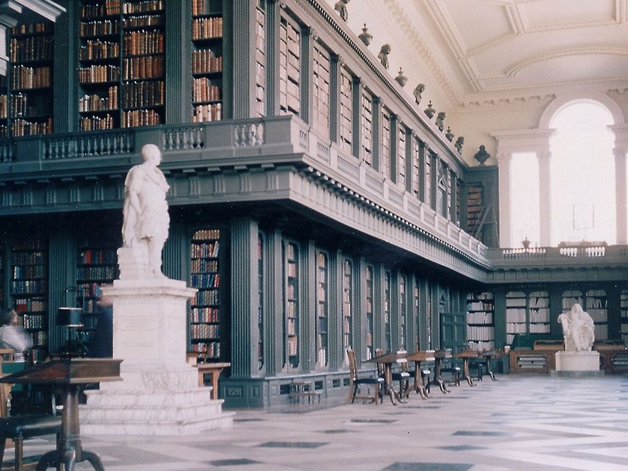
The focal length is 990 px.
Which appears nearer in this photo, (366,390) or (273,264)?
(273,264)

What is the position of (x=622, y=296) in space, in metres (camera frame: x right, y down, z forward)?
(8.33, 1.65, 26.61)

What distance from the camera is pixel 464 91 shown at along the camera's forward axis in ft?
97.9

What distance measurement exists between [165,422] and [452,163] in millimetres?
18831

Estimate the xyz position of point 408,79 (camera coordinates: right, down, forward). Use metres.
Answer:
(2.37, -3.91, 24.70)

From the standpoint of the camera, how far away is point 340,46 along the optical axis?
1589 cm

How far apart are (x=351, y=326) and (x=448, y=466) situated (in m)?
10.5

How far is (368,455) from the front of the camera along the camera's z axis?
714 cm

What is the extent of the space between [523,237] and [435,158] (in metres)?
6.65

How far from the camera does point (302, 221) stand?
45.1 ft

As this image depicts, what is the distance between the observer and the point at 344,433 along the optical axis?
8.83 meters

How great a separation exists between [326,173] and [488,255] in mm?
14913

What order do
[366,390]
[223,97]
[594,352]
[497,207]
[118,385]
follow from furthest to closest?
[497,207]
[594,352]
[366,390]
[223,97]
[118,385]

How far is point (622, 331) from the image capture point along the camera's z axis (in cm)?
2619

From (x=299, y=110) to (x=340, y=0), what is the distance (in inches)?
122

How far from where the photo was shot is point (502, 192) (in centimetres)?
2914

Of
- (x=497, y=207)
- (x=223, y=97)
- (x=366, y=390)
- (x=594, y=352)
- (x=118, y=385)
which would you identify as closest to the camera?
(x=118, y=385)

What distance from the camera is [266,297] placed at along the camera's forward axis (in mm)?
13227

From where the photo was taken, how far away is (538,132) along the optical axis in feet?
95.9

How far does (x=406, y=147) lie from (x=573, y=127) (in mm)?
10367

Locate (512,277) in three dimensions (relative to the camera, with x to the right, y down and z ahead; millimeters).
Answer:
(5361, 1131, 26594)

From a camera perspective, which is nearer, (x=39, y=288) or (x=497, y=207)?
(x=39, y=288)
